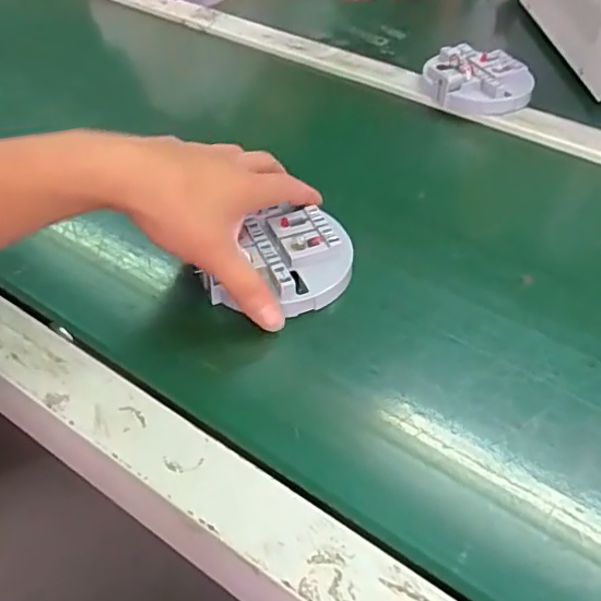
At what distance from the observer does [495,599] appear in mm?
278

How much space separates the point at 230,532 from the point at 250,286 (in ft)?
0.461

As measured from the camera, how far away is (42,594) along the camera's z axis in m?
0.996

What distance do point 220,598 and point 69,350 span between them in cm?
75.1

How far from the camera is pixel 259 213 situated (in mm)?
438

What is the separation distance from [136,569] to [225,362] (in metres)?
0.795

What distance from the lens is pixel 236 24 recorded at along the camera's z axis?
0.713m

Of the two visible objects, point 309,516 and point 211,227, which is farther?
point 211,227

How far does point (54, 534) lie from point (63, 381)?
81.8 cm

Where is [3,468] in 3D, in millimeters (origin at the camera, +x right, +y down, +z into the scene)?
(-549, 310, 1158)

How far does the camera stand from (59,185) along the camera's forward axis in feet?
1.033

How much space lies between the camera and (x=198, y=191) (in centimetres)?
35.9

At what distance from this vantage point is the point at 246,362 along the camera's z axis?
1.230ft

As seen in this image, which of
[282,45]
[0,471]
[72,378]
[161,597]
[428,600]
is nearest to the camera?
[428,600]

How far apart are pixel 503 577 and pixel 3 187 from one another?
0.303 m

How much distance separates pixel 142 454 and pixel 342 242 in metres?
0.190

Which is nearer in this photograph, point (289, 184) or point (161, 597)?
point (289, 184)

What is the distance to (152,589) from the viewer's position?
1002mm

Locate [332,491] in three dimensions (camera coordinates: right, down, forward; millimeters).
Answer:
(16, 95, 313)

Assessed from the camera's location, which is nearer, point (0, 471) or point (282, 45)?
point (282, 45)

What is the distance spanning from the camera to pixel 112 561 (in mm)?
1027

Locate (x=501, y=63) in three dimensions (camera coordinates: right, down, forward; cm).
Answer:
(19.5, -23.0, 60.8)

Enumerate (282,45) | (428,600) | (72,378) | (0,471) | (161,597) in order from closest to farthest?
(428,600) < (72,378) < (282,45) < (161,597) < (0,471)
